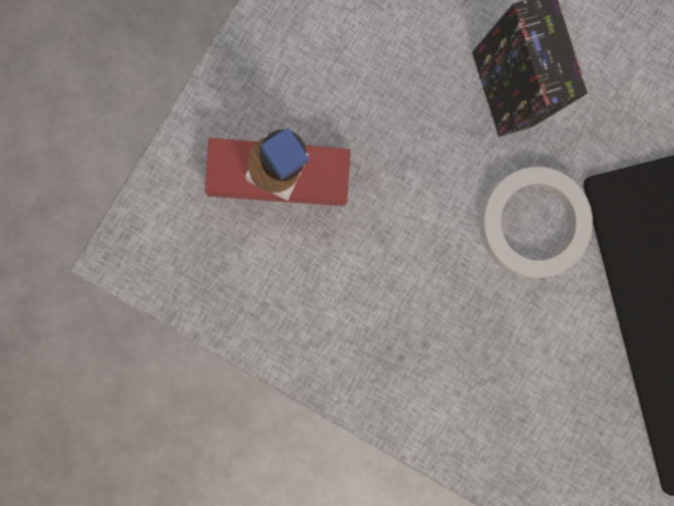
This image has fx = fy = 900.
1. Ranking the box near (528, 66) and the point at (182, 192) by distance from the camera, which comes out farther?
point at (182, 192)
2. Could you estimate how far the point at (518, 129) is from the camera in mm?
871
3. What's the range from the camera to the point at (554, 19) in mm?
742
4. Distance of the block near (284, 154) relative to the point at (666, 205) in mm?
425
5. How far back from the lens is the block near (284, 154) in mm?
695
